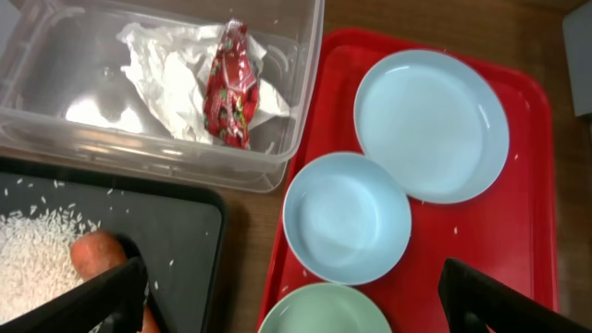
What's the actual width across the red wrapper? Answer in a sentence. The physical width of the red wrapper comes out to 4.9 centimetres.
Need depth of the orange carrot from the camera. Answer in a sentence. By my estimate, the orange carrot is 25.1 centimetres from the camera.
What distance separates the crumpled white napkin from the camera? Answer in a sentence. The range from the camera to the crumpled white napkin is 29.5 centimetres.
